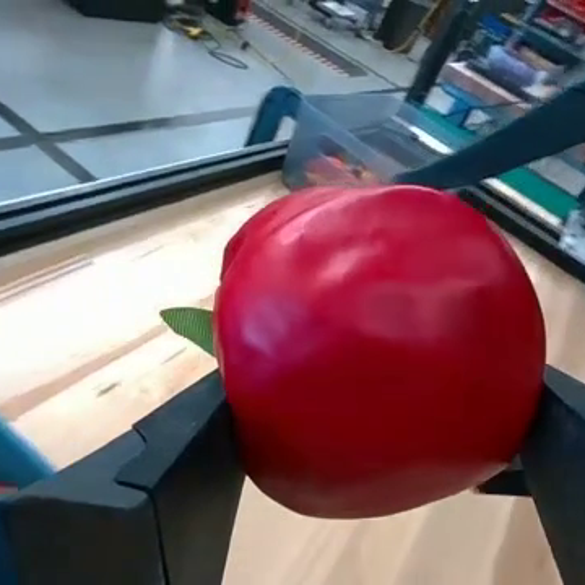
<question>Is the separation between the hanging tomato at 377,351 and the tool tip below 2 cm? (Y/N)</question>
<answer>N</answer>
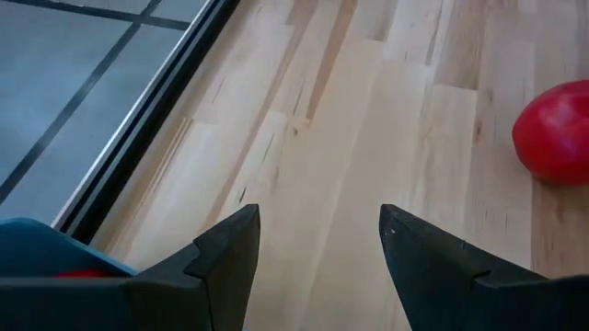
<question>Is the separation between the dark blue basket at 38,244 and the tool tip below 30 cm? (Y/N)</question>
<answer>Y</answer>
